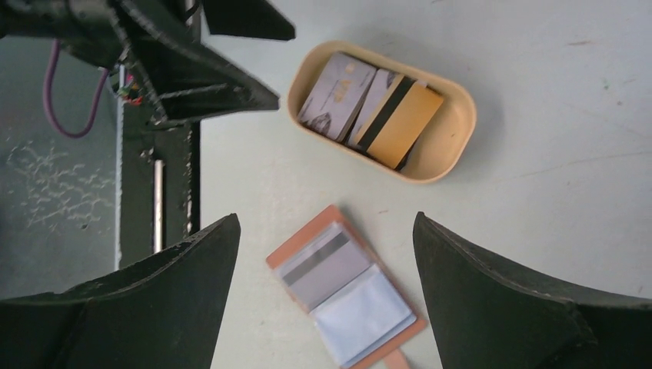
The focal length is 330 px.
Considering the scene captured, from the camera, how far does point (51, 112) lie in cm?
51.9

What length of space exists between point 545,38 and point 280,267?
0.362m

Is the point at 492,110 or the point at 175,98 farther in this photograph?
the point at 492,110

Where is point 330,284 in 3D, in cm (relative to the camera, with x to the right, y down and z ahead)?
(0.2, 10.8, 36.2)

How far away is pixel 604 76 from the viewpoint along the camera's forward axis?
1.020 ft

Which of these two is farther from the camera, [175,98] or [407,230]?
[407,230]

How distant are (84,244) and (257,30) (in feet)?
1.367

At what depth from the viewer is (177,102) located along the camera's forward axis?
23.2cm

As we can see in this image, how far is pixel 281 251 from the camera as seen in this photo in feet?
1.244

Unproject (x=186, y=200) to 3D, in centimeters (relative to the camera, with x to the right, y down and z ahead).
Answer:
(-18.9, 2.0, 43.8)

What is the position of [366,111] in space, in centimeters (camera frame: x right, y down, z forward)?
(4.0, -7.7, 35.2)

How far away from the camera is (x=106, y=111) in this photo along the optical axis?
1.610ft

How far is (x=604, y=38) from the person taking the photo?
31.3 cm

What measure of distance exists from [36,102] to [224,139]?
0.371 metres

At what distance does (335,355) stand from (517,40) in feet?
1.259

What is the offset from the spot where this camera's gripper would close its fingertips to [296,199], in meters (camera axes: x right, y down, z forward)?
(-0.037, 0.001, 0.244)

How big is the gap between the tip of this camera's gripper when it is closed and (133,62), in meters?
0.153

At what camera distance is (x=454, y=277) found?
0.336 feet

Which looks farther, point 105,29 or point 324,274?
point 324,274

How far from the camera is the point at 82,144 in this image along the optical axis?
19.69 inches

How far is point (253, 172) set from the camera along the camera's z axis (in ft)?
1.358

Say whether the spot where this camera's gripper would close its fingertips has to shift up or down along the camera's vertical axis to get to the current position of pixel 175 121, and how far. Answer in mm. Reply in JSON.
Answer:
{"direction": "up", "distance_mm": 62}

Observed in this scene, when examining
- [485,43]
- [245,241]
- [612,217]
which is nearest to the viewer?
[612,217]

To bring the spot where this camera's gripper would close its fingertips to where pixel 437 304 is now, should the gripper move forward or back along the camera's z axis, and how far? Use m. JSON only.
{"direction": "back", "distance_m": 0.033}

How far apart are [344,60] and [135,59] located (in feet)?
0.725

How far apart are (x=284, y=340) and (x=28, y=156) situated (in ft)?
1.689

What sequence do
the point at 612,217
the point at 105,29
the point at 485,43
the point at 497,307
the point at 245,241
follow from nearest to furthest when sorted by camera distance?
the point at 497,307 < the point at 105,29 < the point at 612,217 < the point at 485,43 < the point at 245,241
